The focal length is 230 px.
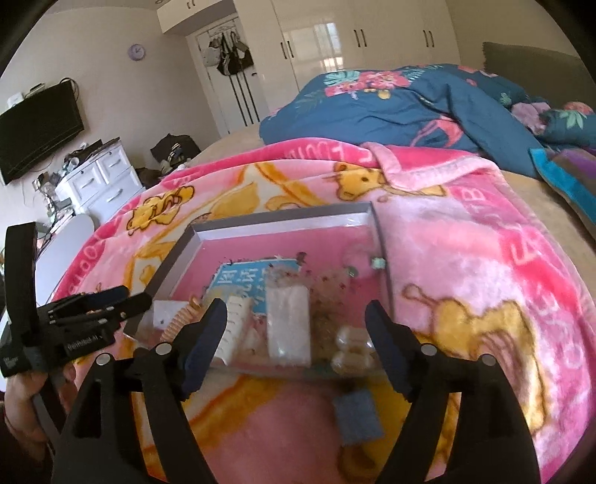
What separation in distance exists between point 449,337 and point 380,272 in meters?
0.10

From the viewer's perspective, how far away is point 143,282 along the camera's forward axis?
337mm

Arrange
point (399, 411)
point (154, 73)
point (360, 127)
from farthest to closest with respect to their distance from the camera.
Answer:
point (154, 73)
point (360, 127)
point (399, 411)

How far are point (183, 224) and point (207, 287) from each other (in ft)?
0.76

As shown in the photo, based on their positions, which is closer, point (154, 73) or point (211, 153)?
point (211, 153)

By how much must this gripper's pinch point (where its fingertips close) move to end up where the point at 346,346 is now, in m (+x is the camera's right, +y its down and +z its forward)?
(0.039, 0.044, 0.035)

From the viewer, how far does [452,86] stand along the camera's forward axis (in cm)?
32.6

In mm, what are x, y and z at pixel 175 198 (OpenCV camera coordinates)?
(-338, -128, 569)

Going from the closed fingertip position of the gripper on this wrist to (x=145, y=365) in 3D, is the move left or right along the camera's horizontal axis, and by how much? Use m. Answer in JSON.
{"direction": "left", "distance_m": 0.057}

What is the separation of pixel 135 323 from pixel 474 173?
61.7 centimetres

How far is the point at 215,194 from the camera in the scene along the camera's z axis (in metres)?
0.54

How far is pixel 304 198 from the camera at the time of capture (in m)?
0.42

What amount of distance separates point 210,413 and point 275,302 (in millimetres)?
131

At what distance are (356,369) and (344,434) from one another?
2.07 inches

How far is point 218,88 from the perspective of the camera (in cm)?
259.0

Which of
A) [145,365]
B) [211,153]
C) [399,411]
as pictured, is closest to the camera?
[145,365]

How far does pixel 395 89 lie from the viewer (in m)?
0.39

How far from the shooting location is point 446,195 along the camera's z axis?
1.070 ft

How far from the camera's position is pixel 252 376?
0.19m

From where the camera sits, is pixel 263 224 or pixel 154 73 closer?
pixel 263 224

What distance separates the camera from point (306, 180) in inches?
17.33

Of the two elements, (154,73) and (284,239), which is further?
(154,73)

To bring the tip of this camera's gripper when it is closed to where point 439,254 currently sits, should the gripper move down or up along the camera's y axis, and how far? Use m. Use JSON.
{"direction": "up", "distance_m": 0.025}

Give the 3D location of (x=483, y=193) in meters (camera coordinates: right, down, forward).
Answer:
(0.333, -0.091, 0.298)

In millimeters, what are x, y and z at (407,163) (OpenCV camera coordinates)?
(212, -155, 379)

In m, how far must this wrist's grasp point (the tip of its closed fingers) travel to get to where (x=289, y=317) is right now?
0.07

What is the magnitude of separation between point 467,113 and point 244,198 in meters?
0.56
